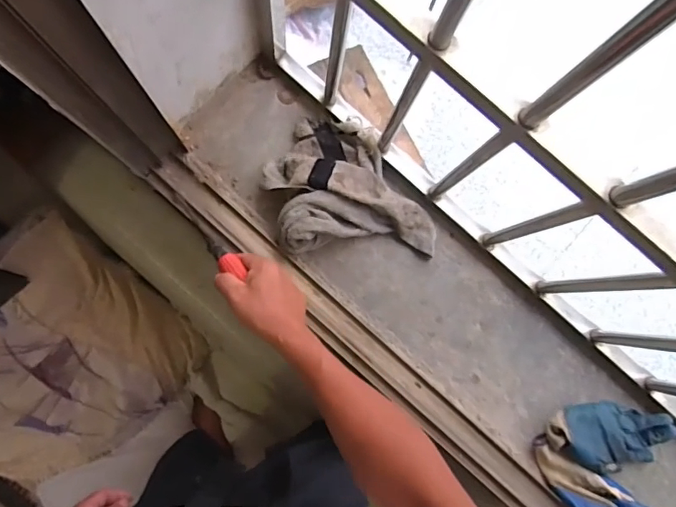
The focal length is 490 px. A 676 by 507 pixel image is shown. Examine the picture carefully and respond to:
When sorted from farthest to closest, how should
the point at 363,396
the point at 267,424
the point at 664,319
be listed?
the point at 664,319 → the point at 267,424 → the point at 363,396

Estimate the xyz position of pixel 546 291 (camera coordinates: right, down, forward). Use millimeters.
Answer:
(292, 55, 719)

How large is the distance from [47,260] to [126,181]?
0.305 m

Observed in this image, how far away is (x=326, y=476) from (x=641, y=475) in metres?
0.464

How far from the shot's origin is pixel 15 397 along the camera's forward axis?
3.117 ft

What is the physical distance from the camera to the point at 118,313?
1.069m

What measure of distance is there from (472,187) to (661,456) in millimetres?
1140

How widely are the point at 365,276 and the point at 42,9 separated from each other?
498 millimetres

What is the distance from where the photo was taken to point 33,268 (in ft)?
3.149

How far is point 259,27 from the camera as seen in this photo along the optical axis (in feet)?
2.213

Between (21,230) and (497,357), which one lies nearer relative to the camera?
(497,357)

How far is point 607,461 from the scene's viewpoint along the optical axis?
69.5 centimetres

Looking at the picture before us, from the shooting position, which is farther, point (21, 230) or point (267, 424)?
point (267, 424)

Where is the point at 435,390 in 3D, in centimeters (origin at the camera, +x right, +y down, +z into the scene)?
(13.6, 19.7, 69.8)

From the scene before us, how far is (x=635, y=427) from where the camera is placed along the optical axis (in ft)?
2.344

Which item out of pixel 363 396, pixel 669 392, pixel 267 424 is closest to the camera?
pixel 363 396

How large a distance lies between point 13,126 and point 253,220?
25.32 inches

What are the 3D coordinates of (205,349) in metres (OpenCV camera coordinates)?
(-0.346, 0.250, 1.233)

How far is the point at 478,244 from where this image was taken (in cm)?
73.6

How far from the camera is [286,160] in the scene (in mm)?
720

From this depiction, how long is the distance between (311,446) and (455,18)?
527 millimetres

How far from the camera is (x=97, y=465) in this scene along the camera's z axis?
3.511 ft

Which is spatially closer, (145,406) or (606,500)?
(606,500)
